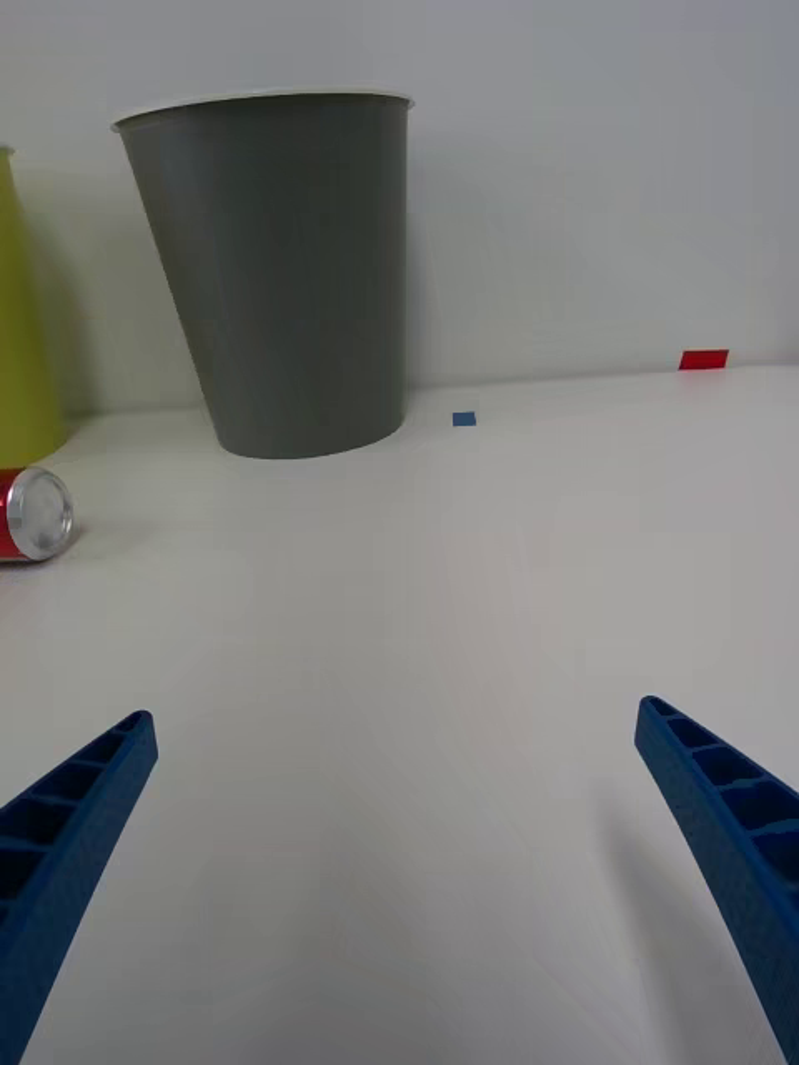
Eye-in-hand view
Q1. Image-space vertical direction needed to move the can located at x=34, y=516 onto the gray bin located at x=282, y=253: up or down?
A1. Up

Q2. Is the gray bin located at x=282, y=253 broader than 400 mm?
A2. No

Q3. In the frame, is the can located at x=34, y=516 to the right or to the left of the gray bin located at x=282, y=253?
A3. Left

